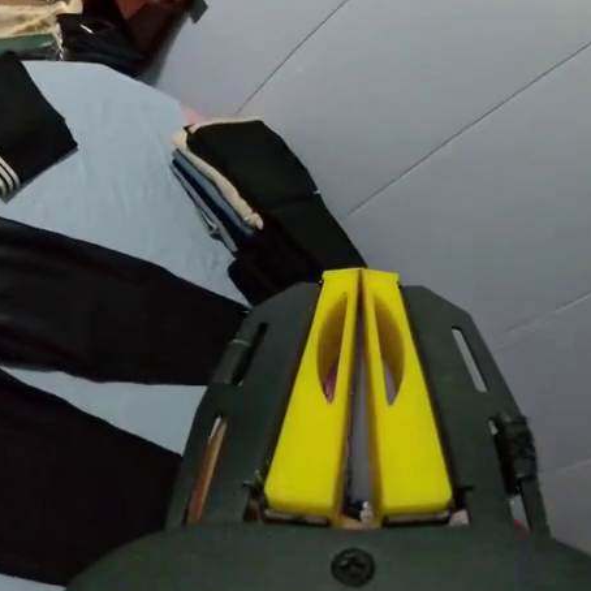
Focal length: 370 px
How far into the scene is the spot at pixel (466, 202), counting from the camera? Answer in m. Close to 0.992 meters.
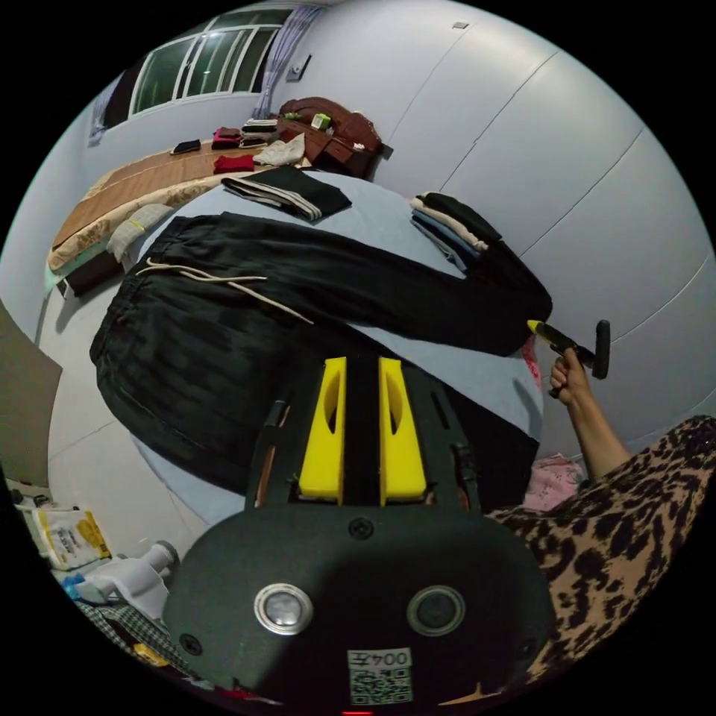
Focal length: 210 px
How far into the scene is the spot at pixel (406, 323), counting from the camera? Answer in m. Close to 0.471 meters.
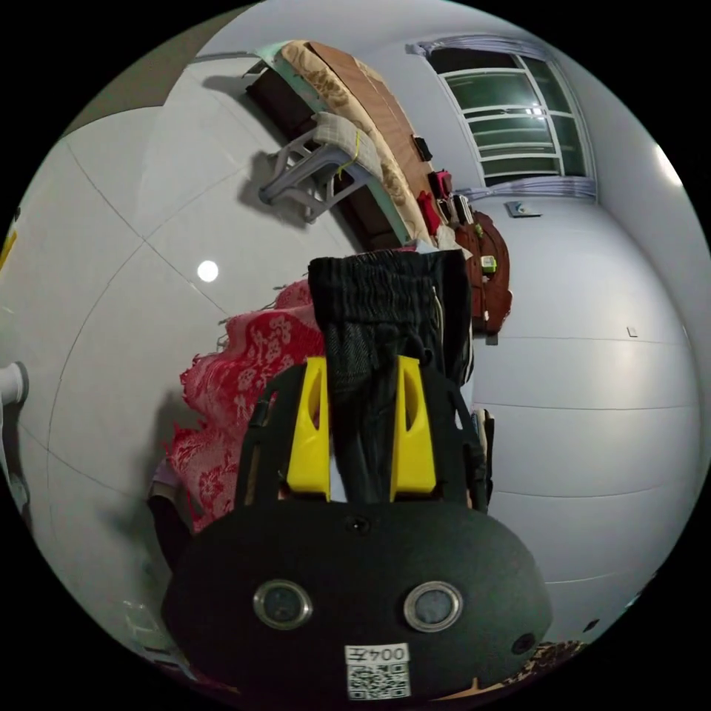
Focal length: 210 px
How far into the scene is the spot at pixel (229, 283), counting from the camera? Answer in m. Close to 0.627 meters.
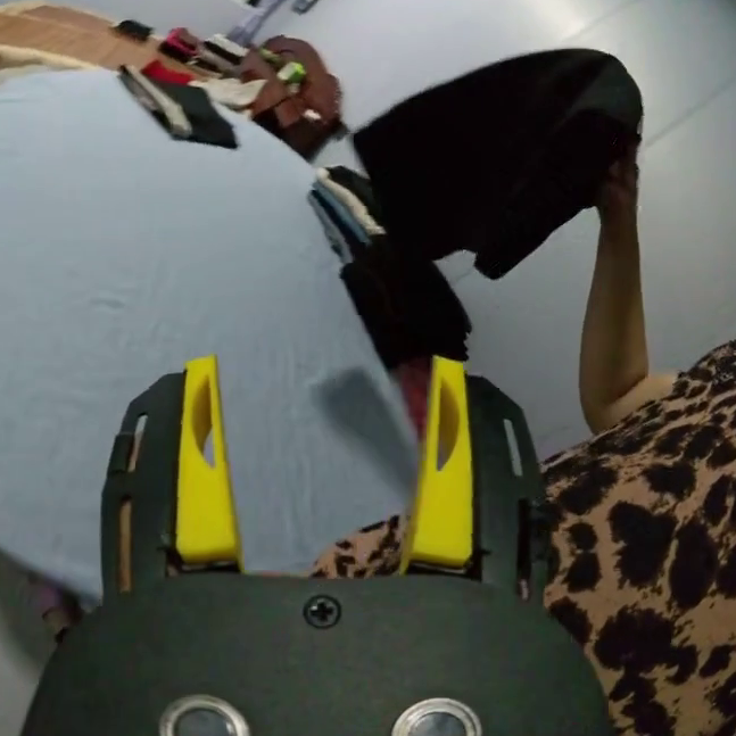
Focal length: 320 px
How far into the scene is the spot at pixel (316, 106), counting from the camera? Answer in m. Close to 1.551 meters.
